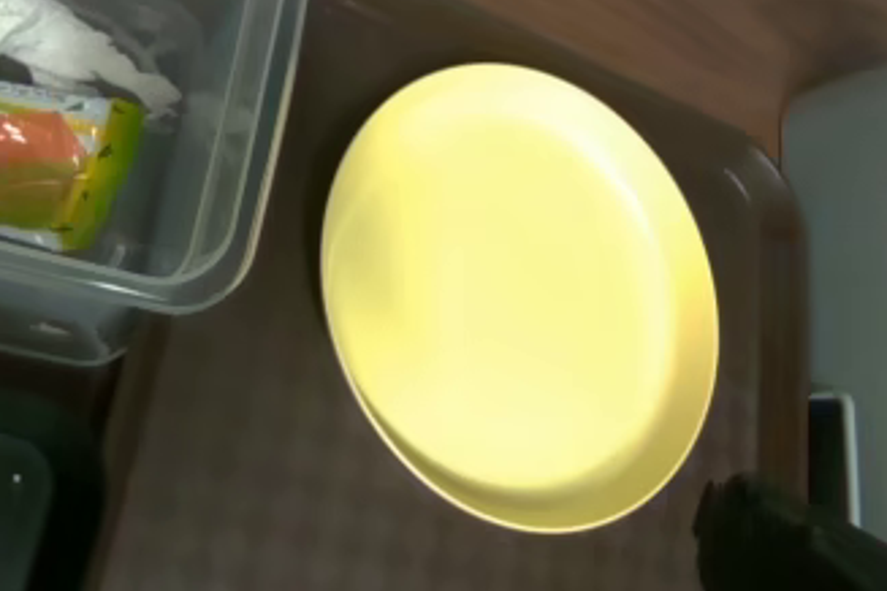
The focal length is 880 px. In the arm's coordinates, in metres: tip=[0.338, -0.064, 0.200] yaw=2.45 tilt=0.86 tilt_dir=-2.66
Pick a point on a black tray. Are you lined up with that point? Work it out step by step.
Black tray: pixel (20, 519)
Where the gripper would land, going straight down: (47, 506)
Error right in the picture ≈ -0.007 m
Error up in the picture ≈ -0.004 m
Picture right, in the arm's axes = (cos(yaw), sin(yaw)) = (cos(2.45), sin(2.45)) = (-0.770, 0.638)
Picture up, in the arm's axes = (-sin(yaw), cos(yaw)) = (-0.638, -0.770)
Move = error right · picture right + error up · picture up = -0.007 · (-0.770, 0.638) + (-0.004) · (-0.638, -0.770) = (0.008, -0.001) m
Goal = tip + move = (0.338, -0.064) + (0.008, -0.001) = (0.346, -0.065) m
Distance to move = √(0.008² + (-0.001)²) = 0.008 m
Lined up (within 0.02 m)? 0.008 < 0.02, so yes
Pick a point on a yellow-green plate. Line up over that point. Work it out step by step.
Yellow-green plate: pixel (522, 296)
Where the gripper would land, going straight down: (47, 506)
Error right in the picture ≈ 0.181 m
Error up in the picture ≈ 0.084 m
Picture right, in the arm's axes = (cos(yaw), sin(yaw)) = (cos(2.45), sin(2.45)) = (-0.770, 0.638)
Picture up, in the arm's axes = (-sin(yaw), cos(yaw)) = (-0.638, -0.770)
Move = error right · picture right + error up · picture up = 0.181 · (-0.770, 0.638) + 0.084 · (-0.638, -0.770) = (-0.193, 0.051) m
Goal = tip + move = (0.338, -0.064) + (-0.193, 0.051) = (0.145, -0.013) m
Distance to move = √((-0.193)² + 0.051²) = 0.200 m
Lined up before moving (within 0.02 m)? 0.200 ≥ 0.02, so no
